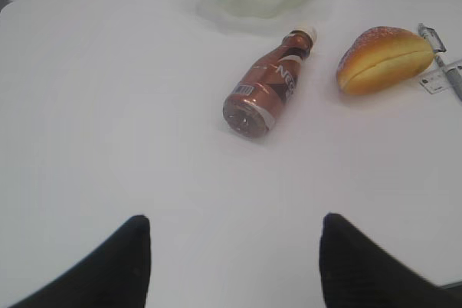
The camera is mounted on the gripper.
Is the bread leftward or rightward of the gripper?

right

Approach-axis distance from fingertips to the bread, please. In inches, please. Round it. Leave out the unit.

12

